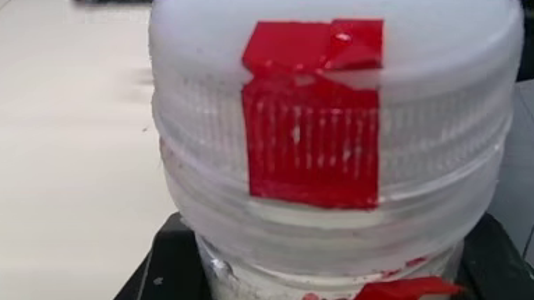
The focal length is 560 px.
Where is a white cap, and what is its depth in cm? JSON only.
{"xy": [417, 154], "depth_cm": 5.2}
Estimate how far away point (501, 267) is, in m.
0.065
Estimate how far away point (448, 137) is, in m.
0.053
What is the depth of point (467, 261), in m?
0.066
